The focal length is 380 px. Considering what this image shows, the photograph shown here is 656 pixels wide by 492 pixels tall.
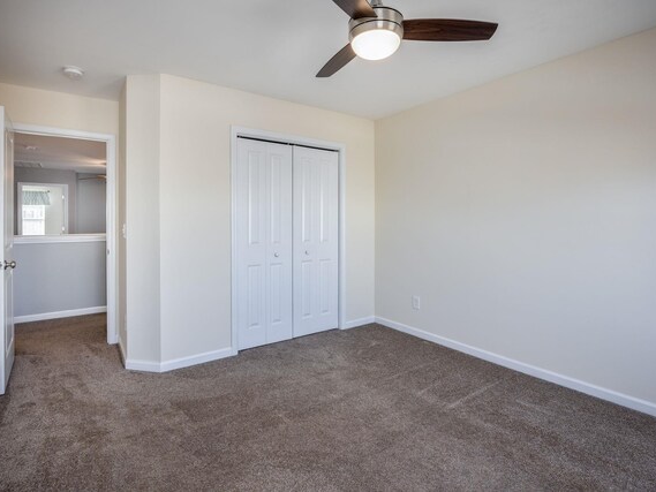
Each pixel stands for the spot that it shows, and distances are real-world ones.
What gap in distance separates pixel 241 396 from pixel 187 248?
1.31m

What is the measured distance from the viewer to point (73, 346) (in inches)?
146

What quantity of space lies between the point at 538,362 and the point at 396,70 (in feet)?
8.32

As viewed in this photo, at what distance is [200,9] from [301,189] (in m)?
1.97

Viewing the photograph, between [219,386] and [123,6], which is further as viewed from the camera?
[219,386]

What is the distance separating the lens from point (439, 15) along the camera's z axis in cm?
215

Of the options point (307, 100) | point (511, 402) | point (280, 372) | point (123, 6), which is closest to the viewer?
point (123, 6)

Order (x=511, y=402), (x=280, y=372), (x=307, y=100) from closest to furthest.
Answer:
(x=511, y=402), (x=280, y=372), (x=307, y=100)

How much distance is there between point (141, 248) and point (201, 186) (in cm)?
70

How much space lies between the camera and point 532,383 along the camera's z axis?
282 centimetres

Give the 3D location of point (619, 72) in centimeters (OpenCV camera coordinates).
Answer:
(190, -114, 241)

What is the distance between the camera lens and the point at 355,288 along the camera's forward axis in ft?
14.3

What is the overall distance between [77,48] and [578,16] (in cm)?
319

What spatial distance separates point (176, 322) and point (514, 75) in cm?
340

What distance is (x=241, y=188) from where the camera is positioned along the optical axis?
3.51 meters

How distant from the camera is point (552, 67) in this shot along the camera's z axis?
2731 mm

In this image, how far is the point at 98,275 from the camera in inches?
200

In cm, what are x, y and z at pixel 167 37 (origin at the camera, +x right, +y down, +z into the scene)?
(-102, -134, 244)

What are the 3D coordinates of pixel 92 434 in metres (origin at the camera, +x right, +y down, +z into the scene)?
(-1.33, 1.07, 2.18)

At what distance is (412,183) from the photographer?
3950 mm

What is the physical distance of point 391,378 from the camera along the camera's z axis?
9.62 ft

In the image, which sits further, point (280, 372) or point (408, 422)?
point (280, 372)

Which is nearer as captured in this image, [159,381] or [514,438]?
[514,438]
